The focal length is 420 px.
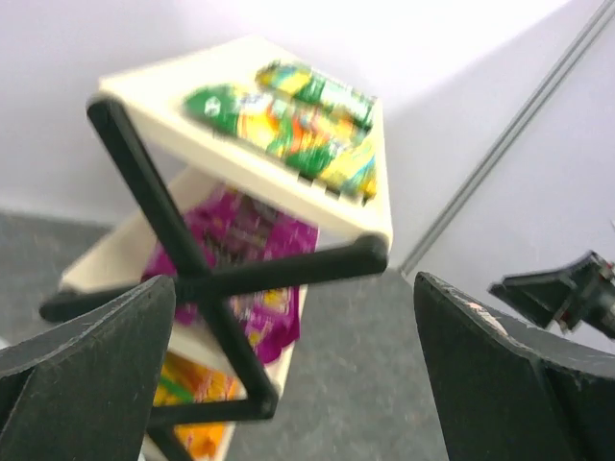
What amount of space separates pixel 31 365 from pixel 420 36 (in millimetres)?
898

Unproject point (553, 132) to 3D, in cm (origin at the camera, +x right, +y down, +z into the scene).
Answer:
(57.0, -22.8, 96.9)

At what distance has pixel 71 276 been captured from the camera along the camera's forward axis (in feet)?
1.314

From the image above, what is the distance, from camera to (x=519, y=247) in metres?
0.990

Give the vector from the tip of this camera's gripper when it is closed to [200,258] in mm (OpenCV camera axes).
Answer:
(-83, 4, 190)

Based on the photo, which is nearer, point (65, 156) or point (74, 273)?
point (74, 273)

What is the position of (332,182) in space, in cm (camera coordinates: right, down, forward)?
(2.0, -3.8, 33.2)

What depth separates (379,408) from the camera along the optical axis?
0.768m

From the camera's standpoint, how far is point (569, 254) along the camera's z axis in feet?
2.934

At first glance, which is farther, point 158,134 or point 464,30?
point 464,30

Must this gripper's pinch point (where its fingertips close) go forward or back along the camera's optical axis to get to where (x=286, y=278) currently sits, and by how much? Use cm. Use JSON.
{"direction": "forward", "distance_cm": 16.3}

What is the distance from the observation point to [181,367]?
21.22 inches

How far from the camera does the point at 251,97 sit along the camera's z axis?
1.190 ft

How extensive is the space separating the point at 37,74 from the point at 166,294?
69.0cm

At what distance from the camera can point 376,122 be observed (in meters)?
0.539

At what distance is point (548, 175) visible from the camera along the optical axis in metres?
0.963

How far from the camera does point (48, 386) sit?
0.073 metres

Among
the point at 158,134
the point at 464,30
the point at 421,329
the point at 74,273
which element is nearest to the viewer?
the point at 421,329

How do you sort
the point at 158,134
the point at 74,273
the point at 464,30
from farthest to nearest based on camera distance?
the point at 464,30 > the point at 74,273 > the point at 158,134

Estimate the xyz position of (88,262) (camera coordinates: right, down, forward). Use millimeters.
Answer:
(-227, 33, 422)

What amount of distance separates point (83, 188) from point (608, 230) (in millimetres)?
1038

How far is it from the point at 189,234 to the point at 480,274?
90.8 centimetres

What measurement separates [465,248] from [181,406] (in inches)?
35.30

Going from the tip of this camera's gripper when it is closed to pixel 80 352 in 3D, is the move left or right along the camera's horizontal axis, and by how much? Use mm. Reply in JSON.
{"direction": "left", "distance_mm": 41}

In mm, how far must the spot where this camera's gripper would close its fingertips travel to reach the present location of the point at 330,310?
800

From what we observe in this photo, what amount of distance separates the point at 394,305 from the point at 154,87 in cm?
87.7

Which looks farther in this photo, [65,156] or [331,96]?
[65,156]
